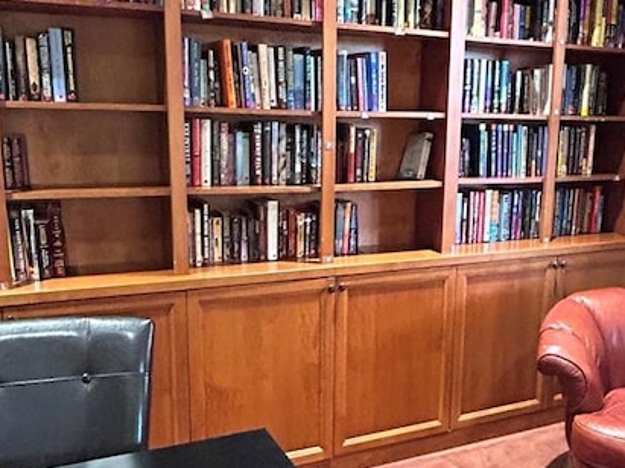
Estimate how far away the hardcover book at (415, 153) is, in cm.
297.9
